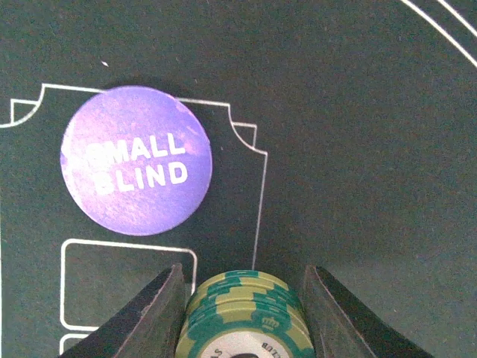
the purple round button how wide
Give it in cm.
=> 4.7
